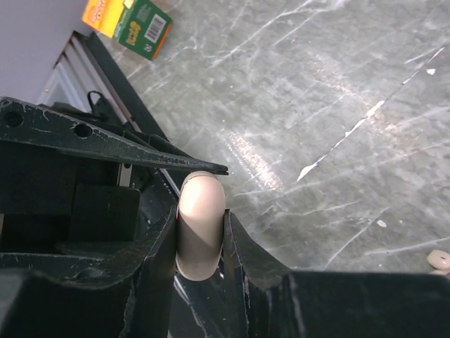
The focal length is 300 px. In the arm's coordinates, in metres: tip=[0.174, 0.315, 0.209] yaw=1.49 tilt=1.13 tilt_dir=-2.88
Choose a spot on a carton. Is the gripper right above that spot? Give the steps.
Carton: at (137, 23)
Where the gripper would land: (319, 221)
Offset right in the picture ≈ -0.221 m
Offset up in the picture ≈ 0.279 m
Picture right, in the arm's axes = (cos(yaw), sin(yaw)) = (cos(1.49), sin(1.49)) = (0.081, 0.997)
Picture up, in the arm's axes = (-sin(yaw), cos(yaw)) = (-0.997, 0.081)
Move = offset right · picture right + offset up · picture up = -0.221 · (0.081, 0.997) + 0.279 · (-0.997, 0.081) = (-0.296, -0.198) m
New position = tip + move = (0.174, 0.315) + (-0.296, -0.198) = (-0.122, 0.117) m
Distance to move = √((-0.296)² + (-0.198)²) = 0.356 m
Lined up (within 0.02 m)? 0.356 ≥ 0.02, so no
